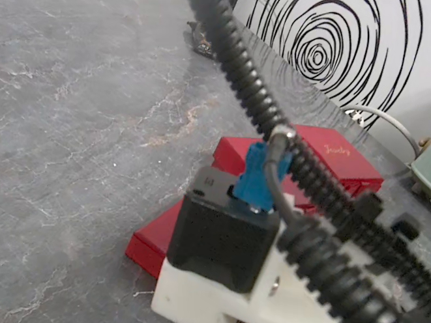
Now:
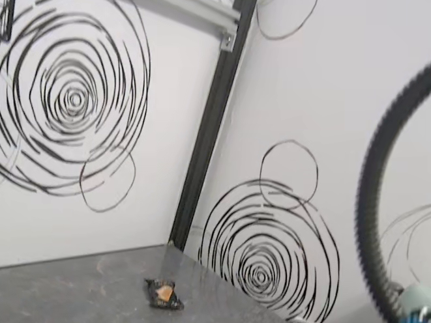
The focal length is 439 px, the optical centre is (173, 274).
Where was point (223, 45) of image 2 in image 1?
out of view
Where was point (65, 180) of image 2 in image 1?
out of view
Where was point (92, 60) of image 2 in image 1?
out of view
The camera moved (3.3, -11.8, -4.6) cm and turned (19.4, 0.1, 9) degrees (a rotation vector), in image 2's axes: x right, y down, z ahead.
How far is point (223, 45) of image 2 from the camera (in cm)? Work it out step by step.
Same point in image 1: out of view, so can't triangulate
Depth ≈ 82.5 cm
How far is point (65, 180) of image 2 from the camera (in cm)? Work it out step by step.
Same point in image 1: out of view, so can't triangulate
Depth ≈ 72.6 cm
